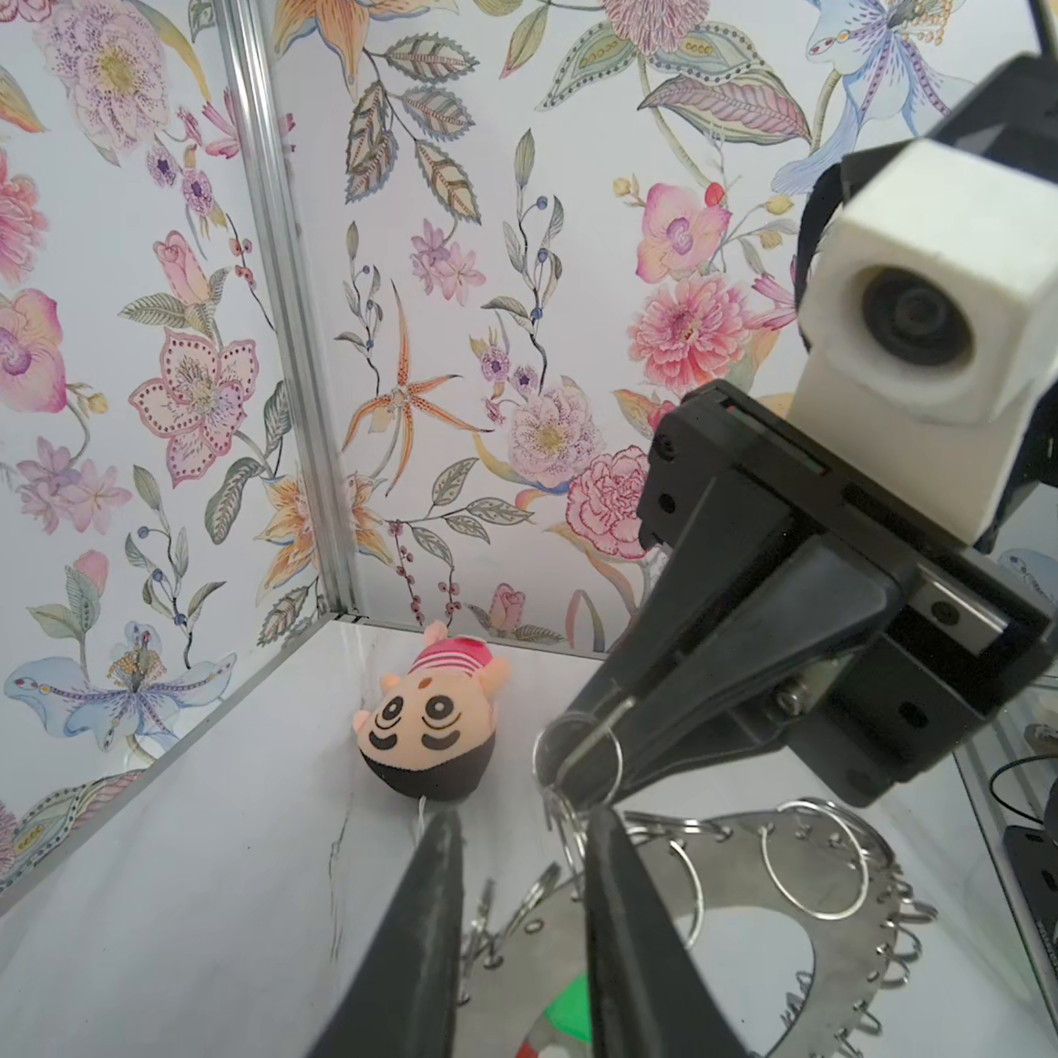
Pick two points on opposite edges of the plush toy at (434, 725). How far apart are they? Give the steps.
Real size ≈ 14.3 cm
Edge pixels: (390, 786), (490, 651)
Apparent size = √((490 − 390)² + (786 − 651)²) = 168 px
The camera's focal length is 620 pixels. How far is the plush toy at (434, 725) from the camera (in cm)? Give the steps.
Depth = focal length × real size / apparent size = 620 × 14.3 / 168 = 52.8 cm
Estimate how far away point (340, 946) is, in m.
0.43
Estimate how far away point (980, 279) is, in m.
0.08
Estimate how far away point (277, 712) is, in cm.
66.4
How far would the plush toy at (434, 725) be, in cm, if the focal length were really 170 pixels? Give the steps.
Depth = focal length × real size / apparent size = 170 × 14.3 / 168 = 14.5 cm
